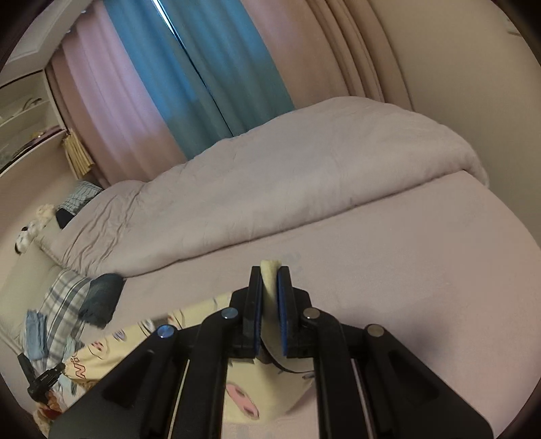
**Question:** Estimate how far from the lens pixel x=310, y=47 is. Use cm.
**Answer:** 79.5 centimeters.

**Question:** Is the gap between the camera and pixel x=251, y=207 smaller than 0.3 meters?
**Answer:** No.

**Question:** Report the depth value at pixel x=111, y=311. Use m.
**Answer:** 0.495 meters.

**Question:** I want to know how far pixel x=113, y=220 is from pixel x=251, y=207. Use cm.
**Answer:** 93.4 centimeters.

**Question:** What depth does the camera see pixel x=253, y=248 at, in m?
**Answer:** 0.489 meters.

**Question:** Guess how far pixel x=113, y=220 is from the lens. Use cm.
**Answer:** 89.9 centimeters.

